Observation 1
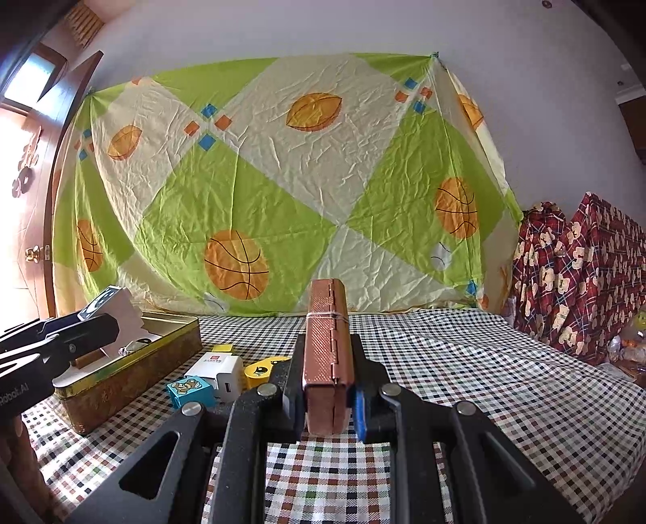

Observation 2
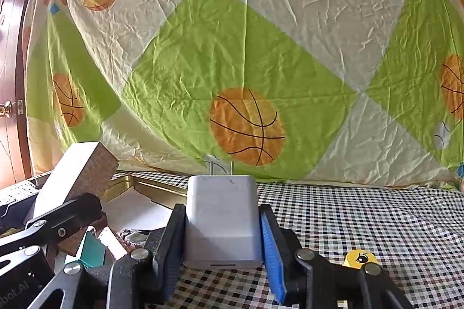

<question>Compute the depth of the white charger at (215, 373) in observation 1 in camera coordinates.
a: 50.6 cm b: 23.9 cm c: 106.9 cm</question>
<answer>b: 23.9 cm</answer>
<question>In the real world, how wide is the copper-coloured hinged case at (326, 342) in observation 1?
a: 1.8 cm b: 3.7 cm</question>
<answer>a: 1.8 cm</answer>
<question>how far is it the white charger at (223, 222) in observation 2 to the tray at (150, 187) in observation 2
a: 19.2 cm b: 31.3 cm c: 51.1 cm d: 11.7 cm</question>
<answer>b: 31.3 cm</answer>
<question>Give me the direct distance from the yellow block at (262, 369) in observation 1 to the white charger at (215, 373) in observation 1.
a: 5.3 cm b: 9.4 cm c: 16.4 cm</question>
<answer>a: 5.3 cm</answer>
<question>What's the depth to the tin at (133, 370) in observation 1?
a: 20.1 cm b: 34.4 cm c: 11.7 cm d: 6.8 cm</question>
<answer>a: 20.1 cm</answer>
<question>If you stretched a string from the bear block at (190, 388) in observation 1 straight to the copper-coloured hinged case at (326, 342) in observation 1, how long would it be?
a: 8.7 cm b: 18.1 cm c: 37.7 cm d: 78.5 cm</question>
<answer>b: 18.1 cm</answer>
